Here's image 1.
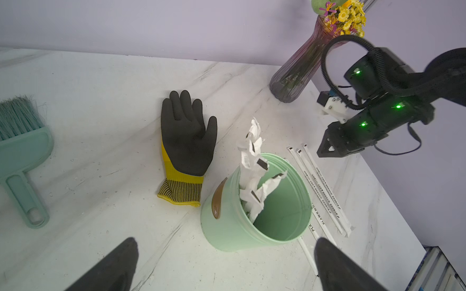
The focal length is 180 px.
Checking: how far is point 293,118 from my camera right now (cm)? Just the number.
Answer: 57.5
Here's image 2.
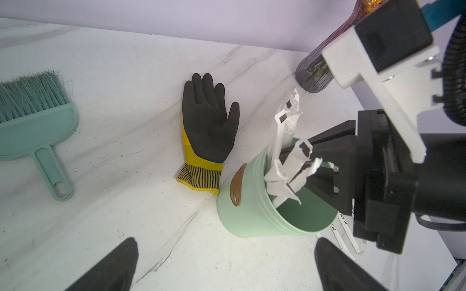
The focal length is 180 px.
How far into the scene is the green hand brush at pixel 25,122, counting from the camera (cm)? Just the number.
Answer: 24.3
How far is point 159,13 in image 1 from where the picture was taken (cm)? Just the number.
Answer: 39.7
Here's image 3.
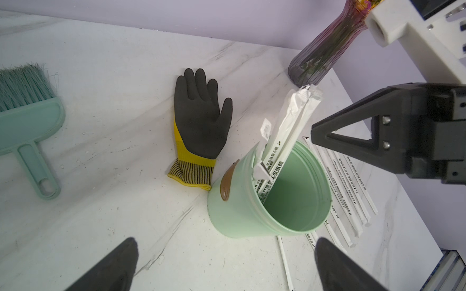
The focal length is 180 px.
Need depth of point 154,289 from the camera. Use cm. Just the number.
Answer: 22.9
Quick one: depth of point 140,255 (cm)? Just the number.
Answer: 23.7
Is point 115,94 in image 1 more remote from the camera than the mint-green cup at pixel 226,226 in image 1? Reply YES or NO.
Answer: YES
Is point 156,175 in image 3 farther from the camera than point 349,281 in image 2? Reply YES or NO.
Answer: YES
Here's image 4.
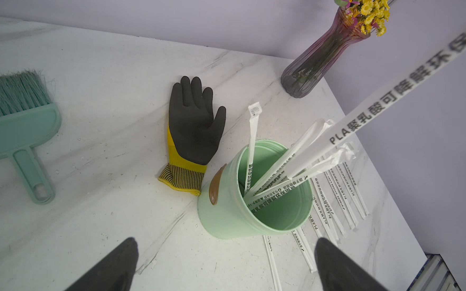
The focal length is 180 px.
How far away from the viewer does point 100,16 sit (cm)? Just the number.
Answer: 36.8
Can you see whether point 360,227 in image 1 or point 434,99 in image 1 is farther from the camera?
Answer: point 360,227 in image 1
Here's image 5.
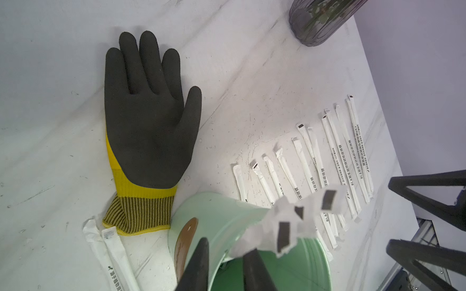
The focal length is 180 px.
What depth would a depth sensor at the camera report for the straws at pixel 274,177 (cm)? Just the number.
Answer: 31.5
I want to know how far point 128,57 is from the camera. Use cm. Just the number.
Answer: 21.9
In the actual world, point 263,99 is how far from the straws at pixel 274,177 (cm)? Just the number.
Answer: 13.4
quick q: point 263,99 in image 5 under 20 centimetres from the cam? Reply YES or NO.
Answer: NO
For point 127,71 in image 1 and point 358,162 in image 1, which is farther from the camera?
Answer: point 358,162 in image 1
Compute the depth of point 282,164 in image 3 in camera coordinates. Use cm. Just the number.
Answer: 20.8
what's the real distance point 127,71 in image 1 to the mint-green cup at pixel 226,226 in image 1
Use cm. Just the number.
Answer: 38.0
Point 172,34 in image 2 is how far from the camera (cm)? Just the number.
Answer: 44.7
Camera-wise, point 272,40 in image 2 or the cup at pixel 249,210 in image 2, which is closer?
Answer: cup at pixel 249,210 in image 2
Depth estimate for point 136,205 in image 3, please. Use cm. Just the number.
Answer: 25.8
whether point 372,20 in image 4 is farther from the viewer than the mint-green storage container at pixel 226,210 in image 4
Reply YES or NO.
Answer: YES
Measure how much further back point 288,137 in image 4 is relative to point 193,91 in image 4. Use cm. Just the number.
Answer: 10.0
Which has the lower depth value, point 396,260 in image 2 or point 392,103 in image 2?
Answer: point 392,103 in image 2
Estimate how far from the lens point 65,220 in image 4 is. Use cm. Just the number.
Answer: 22.8
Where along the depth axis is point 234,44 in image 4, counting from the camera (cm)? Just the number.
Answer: 54.7
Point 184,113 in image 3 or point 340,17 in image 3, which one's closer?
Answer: point 184,113 in image 3
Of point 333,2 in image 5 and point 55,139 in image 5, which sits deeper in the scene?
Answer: point 333,2 in image 5
